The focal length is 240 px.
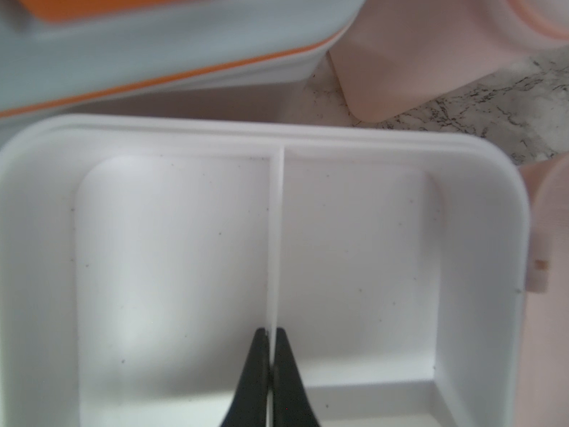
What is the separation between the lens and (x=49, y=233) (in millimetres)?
76

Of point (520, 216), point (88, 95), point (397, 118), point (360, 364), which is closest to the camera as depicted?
point (88, 95)

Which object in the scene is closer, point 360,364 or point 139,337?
point 139,337

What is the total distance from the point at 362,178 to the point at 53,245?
12.2cm

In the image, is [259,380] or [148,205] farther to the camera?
[148,205]

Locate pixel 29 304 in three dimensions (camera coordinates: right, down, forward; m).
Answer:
(-0.080, 0.026, 0.071)

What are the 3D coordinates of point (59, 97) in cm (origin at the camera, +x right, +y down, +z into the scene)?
(-6.1, -2.9, 6.1)

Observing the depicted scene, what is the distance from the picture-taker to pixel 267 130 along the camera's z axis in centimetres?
7.5

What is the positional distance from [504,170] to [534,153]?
0.668 feet

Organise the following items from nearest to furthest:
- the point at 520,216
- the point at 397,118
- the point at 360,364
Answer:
the point at 520,216, the point at 360,364, the point at 397,118

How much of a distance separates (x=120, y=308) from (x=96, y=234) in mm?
29

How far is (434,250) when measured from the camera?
0.400ft

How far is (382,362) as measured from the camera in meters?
0.13

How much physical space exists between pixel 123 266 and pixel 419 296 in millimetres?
137

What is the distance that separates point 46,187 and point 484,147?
0.15 metres

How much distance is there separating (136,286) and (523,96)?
0.32 meters

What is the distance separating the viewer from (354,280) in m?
0.12

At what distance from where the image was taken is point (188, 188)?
0.09 meters

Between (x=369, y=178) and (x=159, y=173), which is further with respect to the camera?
(x=369, y=178)

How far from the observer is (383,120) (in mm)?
199

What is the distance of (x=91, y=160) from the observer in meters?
0.08

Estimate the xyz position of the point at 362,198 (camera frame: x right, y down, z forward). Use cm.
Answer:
(3.6, -0.7, 11.3)

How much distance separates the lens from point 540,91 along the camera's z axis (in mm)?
226
